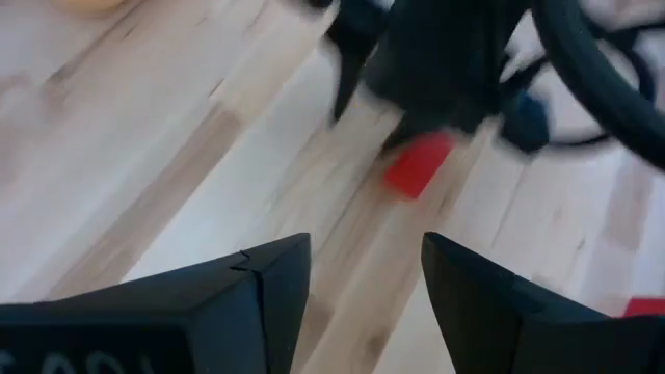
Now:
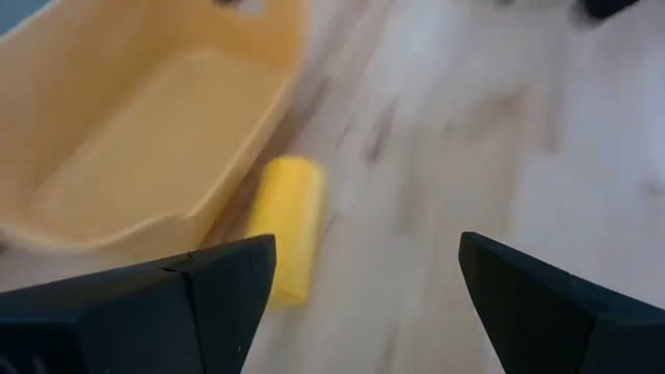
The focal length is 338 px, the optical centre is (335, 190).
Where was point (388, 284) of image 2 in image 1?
[225, 56]
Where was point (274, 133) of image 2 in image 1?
out of view
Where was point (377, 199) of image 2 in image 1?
[236, 14]
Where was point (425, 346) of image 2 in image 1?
[234, 88]
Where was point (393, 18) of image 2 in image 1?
out of view
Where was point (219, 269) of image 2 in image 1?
on the gripper
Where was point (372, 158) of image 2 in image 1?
out of view
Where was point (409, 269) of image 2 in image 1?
[241, 53]
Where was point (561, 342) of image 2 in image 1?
on the gripper
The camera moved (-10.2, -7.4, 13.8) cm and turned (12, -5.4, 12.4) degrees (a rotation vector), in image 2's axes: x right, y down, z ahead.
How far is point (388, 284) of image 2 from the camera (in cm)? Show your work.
In image 1: (225, 56)
Lens distortion: small
Without the rotation = (225, 56) rotated by (-12, 5.4, -12.4) degrees = (247, 156)
Parallax in x = 247 - 388 = -141 px
Pixels from centre = 247 - 335 = -88 px
Depth = (focal length × move right - pixels from centre × move ahead) / parallax = (338 × (-10.2) - (-88) × 13.8) / (-141) = (-3447.6 - (-1214.4)) / (-141) = -2233.2 / (-141) = 15.8 cm
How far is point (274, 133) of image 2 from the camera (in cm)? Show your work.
In image 1: out of view, so can't triangulate
Depth by eye ≈ 19.6 cm
